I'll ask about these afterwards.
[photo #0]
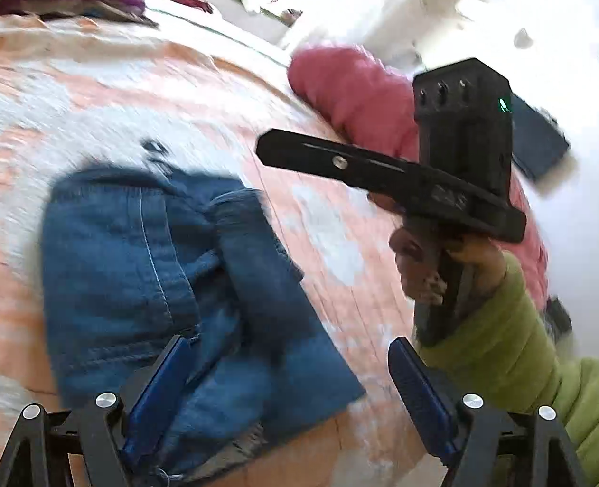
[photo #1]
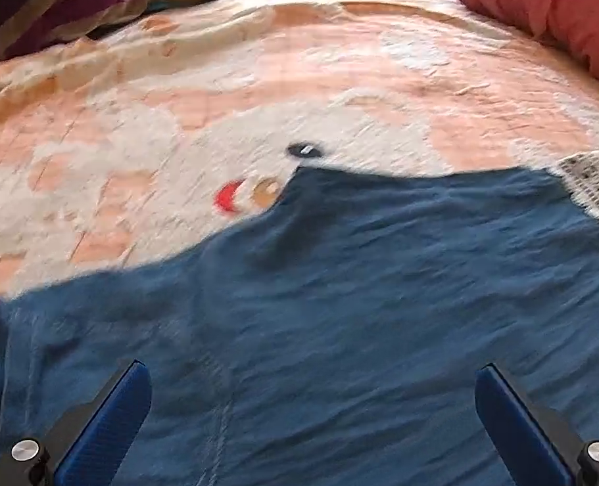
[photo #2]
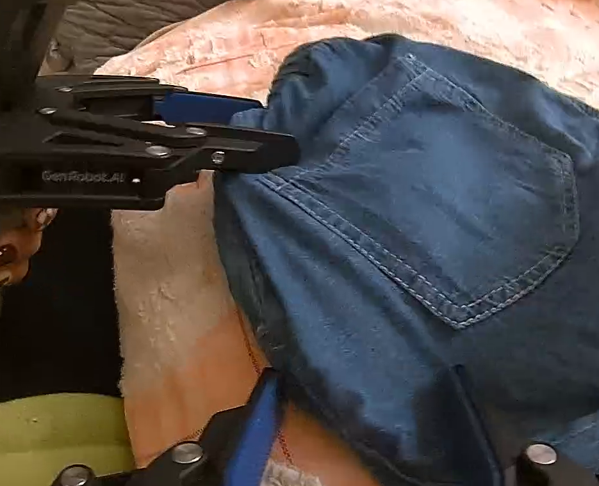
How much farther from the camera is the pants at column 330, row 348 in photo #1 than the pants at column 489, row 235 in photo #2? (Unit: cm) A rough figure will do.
6 cm
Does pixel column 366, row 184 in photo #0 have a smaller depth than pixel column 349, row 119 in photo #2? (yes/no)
yes
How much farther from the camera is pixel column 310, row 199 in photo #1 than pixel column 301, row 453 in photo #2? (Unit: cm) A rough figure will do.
15 cm
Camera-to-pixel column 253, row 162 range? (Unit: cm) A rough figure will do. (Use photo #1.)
about 33 cm
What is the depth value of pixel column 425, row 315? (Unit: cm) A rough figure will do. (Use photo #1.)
about 20 cm
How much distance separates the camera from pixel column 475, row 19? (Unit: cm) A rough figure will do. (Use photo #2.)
about 33 cm
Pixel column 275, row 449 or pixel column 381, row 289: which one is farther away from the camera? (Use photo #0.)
pixel column 381, row 289
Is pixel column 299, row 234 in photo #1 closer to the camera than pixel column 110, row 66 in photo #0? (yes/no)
yes
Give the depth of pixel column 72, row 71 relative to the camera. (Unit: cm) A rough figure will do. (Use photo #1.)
about 44 cm
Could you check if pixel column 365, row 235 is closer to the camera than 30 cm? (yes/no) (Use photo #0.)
no
